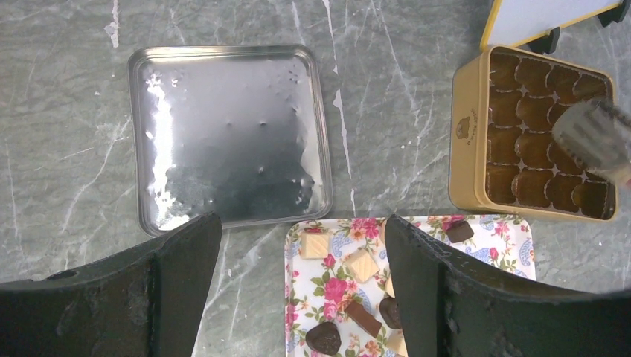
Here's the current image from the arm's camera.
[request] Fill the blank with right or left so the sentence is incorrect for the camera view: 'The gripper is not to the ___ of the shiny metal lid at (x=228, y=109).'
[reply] Right.
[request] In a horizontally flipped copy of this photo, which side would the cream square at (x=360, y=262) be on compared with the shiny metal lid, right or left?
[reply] Left.
